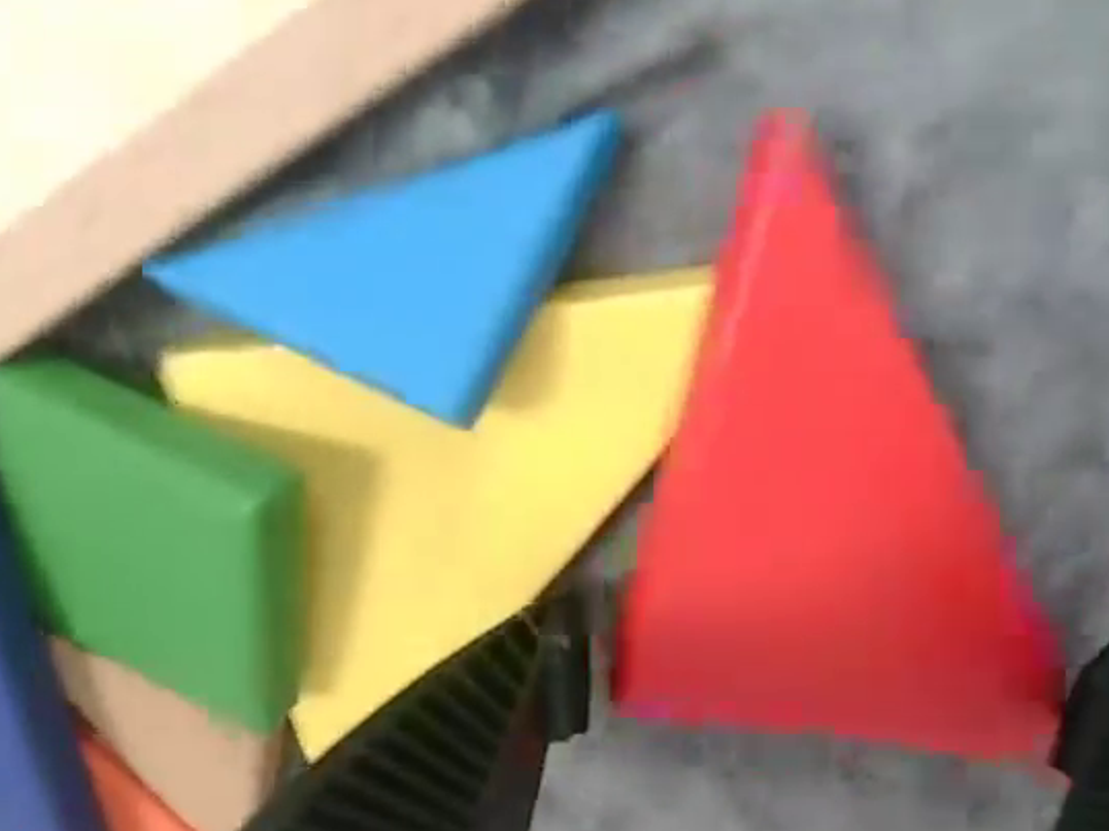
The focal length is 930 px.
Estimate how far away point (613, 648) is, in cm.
12.3
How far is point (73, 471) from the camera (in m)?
0.098
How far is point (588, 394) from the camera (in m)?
0.101
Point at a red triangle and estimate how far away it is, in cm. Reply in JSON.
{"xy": [823, 512], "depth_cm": 10.5}
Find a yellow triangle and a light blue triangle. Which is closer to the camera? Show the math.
Yellow triangle: at (495, 493), depth: about 10.8 cm
Light blue triangle: at (421, 264), depth: about 8.7 cm
Compare the depths: 8.7 < 10.8
Closer to the camera: light blue triangle
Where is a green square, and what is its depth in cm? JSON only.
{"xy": [145, 520], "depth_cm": 9.8}
